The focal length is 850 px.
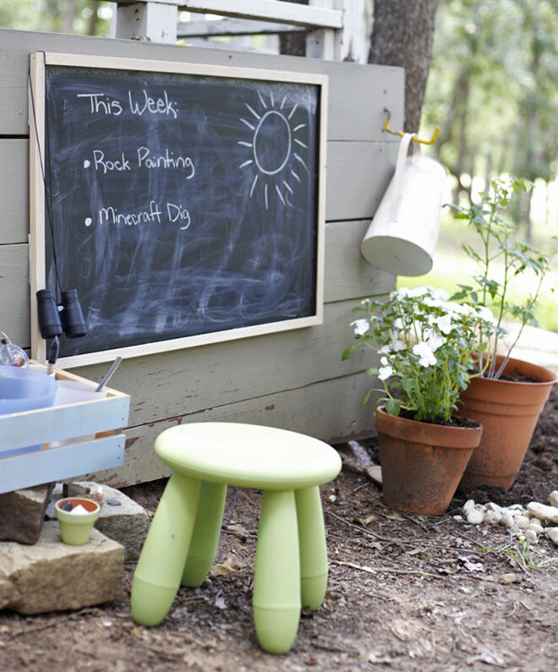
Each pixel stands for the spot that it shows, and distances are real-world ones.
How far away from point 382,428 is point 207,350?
2.45 feet

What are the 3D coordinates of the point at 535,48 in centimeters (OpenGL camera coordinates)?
(443, 496, -1473)

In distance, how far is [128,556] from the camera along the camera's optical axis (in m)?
2.58

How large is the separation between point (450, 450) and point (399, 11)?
2483 millimetres

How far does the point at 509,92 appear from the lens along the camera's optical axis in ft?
53.5

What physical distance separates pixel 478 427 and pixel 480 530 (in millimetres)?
387

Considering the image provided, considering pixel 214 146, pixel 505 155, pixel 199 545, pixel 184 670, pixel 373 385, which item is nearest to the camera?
pixel 184 670

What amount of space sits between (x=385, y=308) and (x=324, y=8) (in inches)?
50.5

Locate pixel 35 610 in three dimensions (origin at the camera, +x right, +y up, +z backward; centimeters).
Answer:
(-61, -69, -214)

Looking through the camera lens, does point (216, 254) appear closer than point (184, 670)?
No

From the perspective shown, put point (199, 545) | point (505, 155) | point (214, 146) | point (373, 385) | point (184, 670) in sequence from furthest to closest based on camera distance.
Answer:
point (505, 155) > point (373, 385) > point (214, 146) > point (199, 545) > point (184, 670)

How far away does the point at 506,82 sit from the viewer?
1599cm

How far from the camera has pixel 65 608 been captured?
7.18 ft

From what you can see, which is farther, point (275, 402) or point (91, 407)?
point (275, 402)

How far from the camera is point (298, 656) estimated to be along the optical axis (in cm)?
215

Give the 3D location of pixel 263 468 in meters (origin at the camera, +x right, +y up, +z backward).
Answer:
(-0.04, -0.33, -2.09)

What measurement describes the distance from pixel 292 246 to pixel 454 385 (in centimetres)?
84

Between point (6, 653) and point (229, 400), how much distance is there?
147cm

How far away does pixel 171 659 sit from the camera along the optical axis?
2049 mm

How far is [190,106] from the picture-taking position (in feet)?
9.54

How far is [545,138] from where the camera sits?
60.8ft

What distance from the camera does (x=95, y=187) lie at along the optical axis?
2.68 metres

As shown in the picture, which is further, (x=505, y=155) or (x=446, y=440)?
(x=505, y=155)
